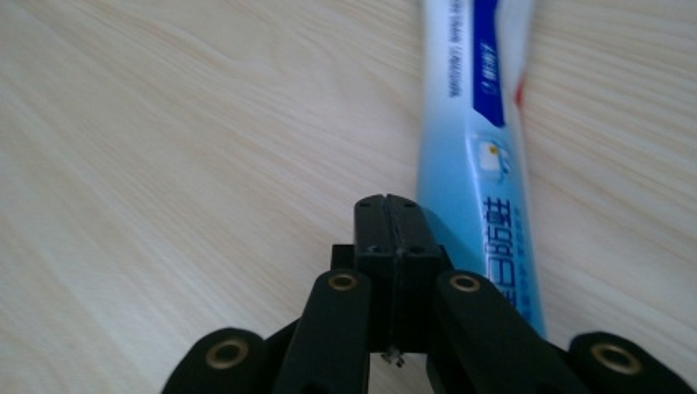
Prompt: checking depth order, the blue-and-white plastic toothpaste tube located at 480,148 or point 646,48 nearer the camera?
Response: blue-and-white plastic toothpaste tube located at 480,148

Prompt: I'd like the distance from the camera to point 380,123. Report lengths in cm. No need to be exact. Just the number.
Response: 15

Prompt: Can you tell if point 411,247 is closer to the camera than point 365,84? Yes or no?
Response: Yes.

